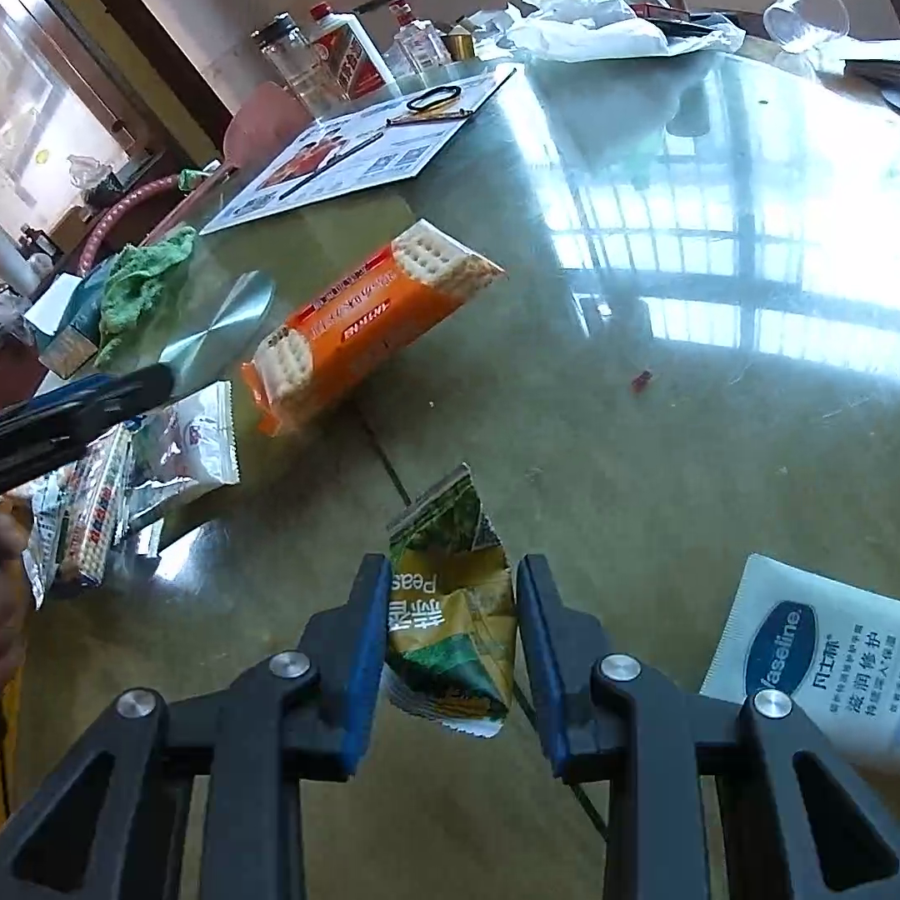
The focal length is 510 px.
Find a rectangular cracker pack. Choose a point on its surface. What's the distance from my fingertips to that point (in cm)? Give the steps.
Where the fingertips would meet: at (454, 584), depth ≈ 12.9 cm
Rectangular cracker pack: at (383, 305), depth ≈ 21.3 cm
Forward = object depth - fingertip depth = 21.3 - 12.9 = 8.4 cm
Right of the fingertips ≈ -2.9 cm
Down from the fingertips ≈ -9.5 cm
Total distance = √(forward² + right² + down²) = √(8.4² + (-2.9)² + (-9.5)²) = 13.0 cm
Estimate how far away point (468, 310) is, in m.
0.248
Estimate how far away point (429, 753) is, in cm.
15.0
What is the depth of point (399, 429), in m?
0.230
